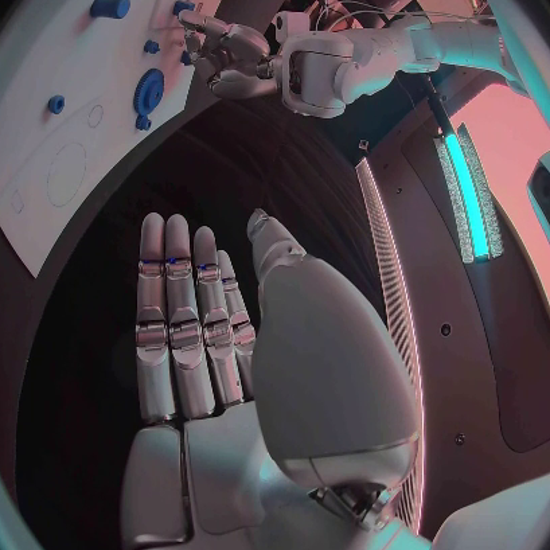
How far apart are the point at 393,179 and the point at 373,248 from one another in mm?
962

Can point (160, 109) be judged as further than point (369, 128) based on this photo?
No

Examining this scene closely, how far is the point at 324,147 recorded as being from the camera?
2174 mm

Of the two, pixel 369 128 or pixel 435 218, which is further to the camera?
pixel 369 128

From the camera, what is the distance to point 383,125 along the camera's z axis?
95.54 inches

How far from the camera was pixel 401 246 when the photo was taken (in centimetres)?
154.3

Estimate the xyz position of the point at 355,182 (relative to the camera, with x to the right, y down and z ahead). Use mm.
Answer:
(1214, -1144, 2489)

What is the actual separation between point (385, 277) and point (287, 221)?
1.167 meters

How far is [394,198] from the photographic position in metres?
1.870

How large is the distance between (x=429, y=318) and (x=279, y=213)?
1.258m

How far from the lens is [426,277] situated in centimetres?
119.5

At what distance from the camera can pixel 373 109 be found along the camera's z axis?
7.616 feet

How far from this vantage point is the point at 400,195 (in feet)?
5.896

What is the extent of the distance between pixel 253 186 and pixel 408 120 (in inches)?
117.13

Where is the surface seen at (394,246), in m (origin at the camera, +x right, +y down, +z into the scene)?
(1.213, -0.249, 1.613)

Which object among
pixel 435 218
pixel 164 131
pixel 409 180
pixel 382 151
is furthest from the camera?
pixel 382 151

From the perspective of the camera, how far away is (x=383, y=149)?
2.416 m
